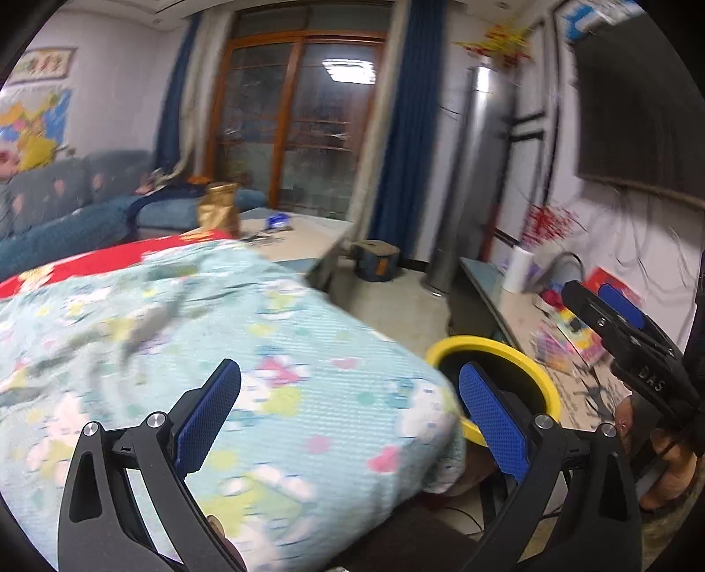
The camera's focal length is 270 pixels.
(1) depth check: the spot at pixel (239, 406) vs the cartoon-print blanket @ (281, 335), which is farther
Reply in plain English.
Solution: Of the spot at pixel (239, 406) and the cartoon-print blanket @ (281, 335), the more remote from the camera is the cartoon-print blanket @ (281, 335).
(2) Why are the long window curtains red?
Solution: They're actually dark blue.
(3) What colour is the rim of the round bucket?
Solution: The rim is yellow.
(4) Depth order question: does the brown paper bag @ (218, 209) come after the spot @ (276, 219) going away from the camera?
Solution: Nope.
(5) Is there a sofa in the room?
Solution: Yes, there is a sofa at the left.
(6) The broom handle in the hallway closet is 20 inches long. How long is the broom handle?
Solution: 20 inches
